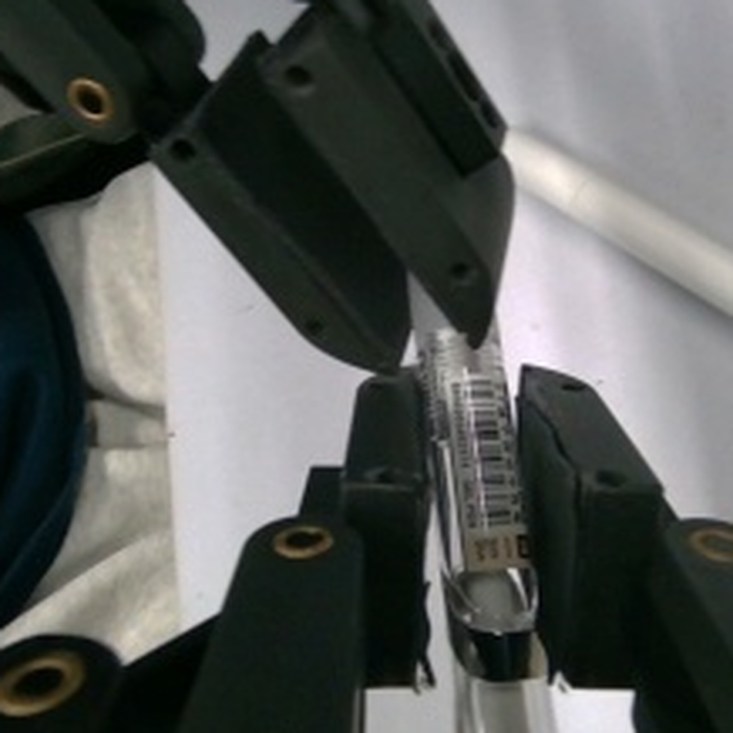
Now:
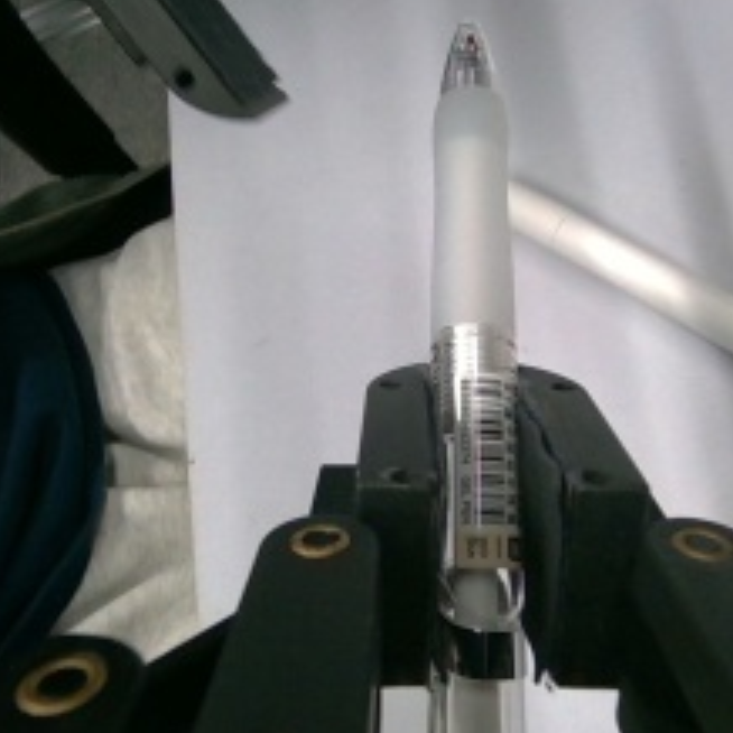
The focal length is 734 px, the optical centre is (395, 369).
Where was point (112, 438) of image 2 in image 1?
[94, 395]
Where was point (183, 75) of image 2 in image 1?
moved
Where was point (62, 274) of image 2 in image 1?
[39, 218]
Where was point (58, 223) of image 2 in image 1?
[34, 165]
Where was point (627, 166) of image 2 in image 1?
[657, 123]
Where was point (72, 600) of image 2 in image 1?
[52, 563]
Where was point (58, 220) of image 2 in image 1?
[34, 161]
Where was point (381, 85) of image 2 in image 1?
hidden
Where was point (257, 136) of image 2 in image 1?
hidden
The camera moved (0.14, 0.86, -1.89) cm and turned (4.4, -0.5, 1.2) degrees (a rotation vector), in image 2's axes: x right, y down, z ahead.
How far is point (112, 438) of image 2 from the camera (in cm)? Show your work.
Match in image 1: (94, 395)
Lens distortion: small
Corrected for the turn = (94, 395) rotated by (-4.4, 0.5, -1.2) degrees = (101, 458)
Parallax in y = 458 − 438 = 20 px
Pixels from centre = 458 − 369 = 89 px
Depth = (focal length × move down − pixels from centre × move ahead) ÷ parallax = (734 × 0.86 − 89 × (-1.89)) ÷ 20 = (631.24 − (-168.21)) ÷ 20 = 799.45 ÷ 20 = 40.0 cm
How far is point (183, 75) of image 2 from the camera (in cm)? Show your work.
Match in image 1: it moved, so can't triangulate
Estimated depth ≈ 12.2 cm
